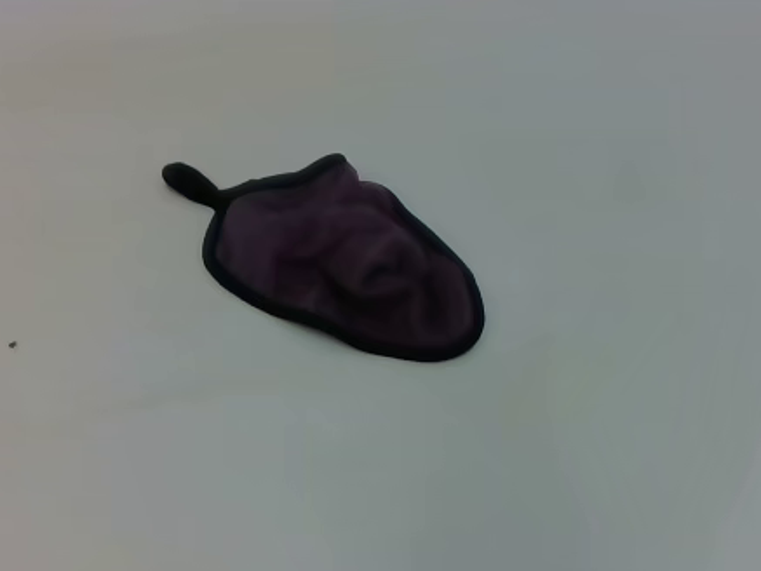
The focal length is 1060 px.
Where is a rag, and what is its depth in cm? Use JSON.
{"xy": [342, 263], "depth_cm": 58.9}
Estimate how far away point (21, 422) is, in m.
0.553
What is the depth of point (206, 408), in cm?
56.0
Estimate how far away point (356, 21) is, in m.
0.738
